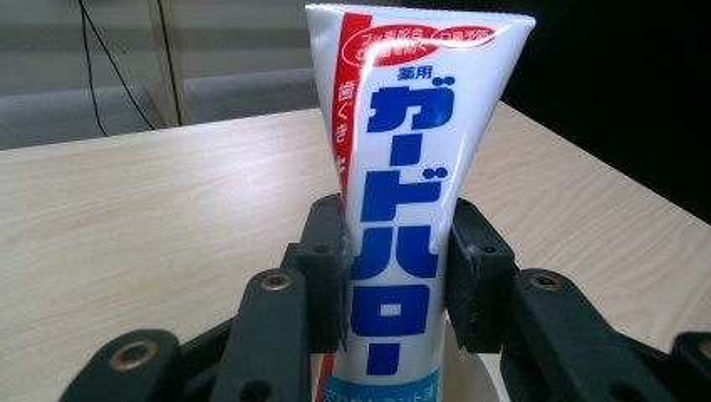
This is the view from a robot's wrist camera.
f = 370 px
**the depth at point (500,25)?**
Roughly 0.078 m

**Give a pixel on the tube, and its distance along the optical axis in m.**
(403,191), 0.083 m

